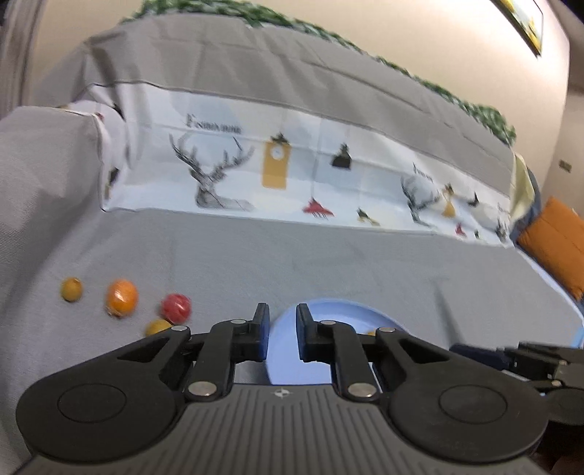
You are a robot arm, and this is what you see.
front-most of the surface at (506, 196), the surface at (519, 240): the surface at (506, 196)
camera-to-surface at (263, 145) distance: 0.60 m
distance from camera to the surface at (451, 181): 0.79 m
